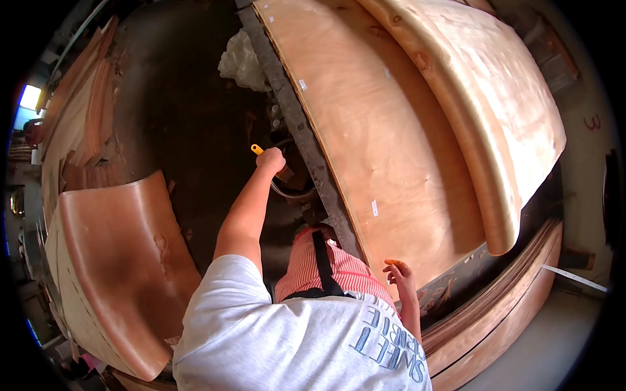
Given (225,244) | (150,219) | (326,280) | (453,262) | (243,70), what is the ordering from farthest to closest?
(150,219), (243,70), (453,262), (326,280), (225,244)

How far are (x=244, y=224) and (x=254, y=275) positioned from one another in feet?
0.40

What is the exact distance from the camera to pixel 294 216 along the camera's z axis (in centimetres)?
126.0

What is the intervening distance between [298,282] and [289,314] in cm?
25.8

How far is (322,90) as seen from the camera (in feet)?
1.71

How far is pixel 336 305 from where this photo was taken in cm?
24.2

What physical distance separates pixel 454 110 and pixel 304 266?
646 mm

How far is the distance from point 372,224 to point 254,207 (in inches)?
13.14

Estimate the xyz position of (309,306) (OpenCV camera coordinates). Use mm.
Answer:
(-5, 134, 228)

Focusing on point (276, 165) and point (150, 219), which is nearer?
point (276, 165)

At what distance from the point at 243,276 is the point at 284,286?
0.26 meters

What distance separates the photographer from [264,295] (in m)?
0.23

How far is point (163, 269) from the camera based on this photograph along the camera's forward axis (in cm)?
118.2

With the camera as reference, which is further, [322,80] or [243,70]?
[243,70]

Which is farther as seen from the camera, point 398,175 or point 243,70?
point 243,70

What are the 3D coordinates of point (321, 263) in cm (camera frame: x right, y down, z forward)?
(2.1, 15.0, 46.1)

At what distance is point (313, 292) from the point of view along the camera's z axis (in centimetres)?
37.2

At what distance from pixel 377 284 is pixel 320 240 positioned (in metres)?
0.21

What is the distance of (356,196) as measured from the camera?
1.790ft

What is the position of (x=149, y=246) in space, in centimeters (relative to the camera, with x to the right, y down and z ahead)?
(-132.1, 37.3, 118.5)

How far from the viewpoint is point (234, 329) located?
141 millimetres

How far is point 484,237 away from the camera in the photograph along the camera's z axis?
0.60 m

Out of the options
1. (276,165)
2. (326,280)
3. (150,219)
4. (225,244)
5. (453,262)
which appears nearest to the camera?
(225,244)
